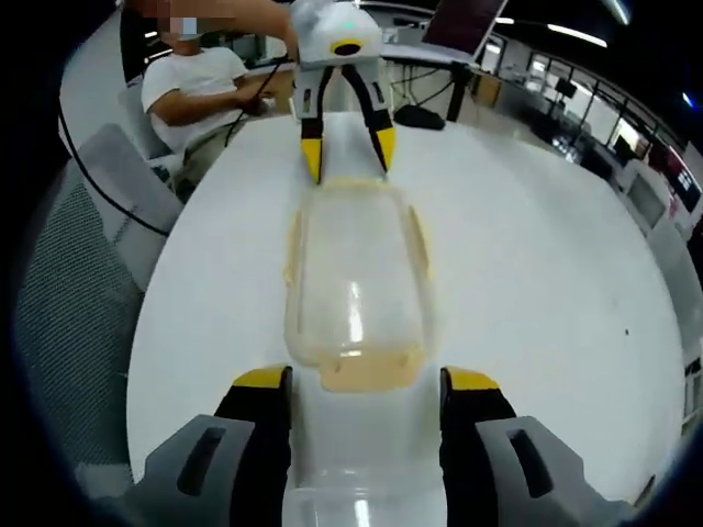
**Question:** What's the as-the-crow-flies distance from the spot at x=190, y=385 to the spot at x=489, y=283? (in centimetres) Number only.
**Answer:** 25.8

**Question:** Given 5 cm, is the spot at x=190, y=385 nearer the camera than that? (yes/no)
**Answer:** no

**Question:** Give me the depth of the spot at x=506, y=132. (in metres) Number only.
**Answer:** 2.514

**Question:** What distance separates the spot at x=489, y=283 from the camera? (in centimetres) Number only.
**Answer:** 18.2

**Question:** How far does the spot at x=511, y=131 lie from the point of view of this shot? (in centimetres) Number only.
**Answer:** 260.6

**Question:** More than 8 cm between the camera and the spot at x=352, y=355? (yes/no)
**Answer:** yes

